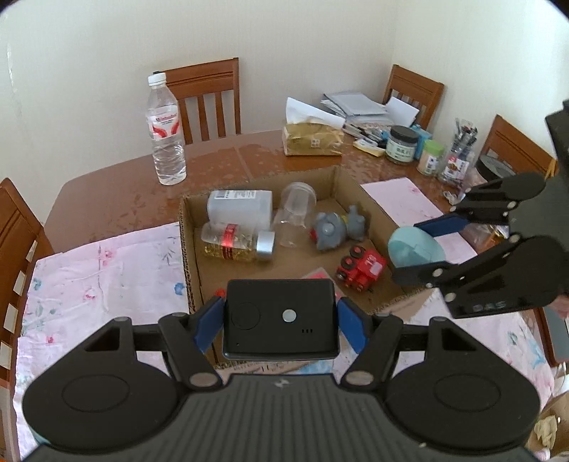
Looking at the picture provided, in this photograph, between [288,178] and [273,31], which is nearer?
[288,178]

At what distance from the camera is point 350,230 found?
34.5 cm

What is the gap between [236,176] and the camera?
51.0cm

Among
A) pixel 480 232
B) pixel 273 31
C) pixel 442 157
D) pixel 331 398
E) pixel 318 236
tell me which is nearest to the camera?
pixel 331 398

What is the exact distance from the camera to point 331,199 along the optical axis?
1.439 feet

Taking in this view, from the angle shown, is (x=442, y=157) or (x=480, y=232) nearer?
(x=480, y=232)

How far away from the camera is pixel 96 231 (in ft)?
1.299

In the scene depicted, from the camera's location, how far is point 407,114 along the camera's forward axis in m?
1.172

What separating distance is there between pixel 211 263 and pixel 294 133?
351 mm

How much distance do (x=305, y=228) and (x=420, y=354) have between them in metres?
0.215

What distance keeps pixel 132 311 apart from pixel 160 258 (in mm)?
90

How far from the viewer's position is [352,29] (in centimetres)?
104.6

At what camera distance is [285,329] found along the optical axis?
13.8 cm

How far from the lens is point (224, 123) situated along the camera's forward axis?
117.0 centimetres

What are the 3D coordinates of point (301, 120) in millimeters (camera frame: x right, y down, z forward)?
(44, -257, 536)

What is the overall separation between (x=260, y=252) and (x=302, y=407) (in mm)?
268

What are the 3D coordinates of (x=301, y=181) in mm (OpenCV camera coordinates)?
(30, -88, 399)

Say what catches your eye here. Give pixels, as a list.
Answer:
- box [189,249]
